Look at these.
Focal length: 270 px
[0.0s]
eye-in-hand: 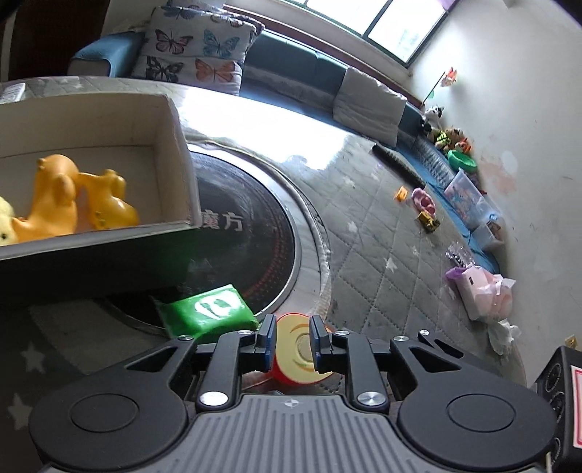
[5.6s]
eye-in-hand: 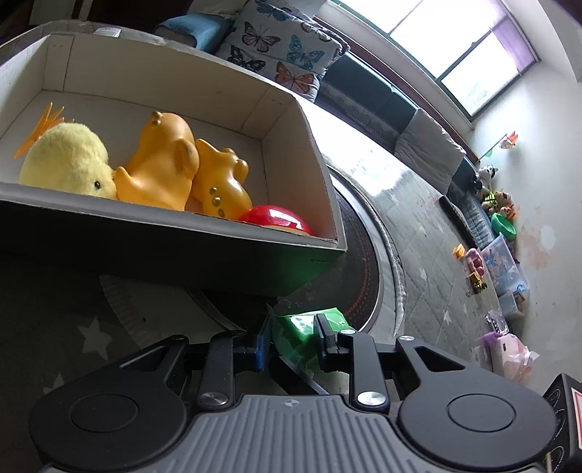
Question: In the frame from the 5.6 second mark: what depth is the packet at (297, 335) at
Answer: about 145 millimetres

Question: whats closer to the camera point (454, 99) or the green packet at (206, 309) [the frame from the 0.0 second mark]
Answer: the green packet at (206, 309)

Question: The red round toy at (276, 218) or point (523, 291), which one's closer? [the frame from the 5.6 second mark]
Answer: the red round toy at (276, 218)

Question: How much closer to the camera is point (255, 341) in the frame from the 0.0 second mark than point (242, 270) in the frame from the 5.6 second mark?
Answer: 39 millimetres

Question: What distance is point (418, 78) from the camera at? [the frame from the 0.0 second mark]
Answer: about 2101 millimetres

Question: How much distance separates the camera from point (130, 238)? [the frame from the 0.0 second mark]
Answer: about 125 millimetres

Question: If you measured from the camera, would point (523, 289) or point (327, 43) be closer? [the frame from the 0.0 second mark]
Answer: point (523, 289)

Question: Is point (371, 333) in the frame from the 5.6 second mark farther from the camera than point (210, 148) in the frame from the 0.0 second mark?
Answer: no

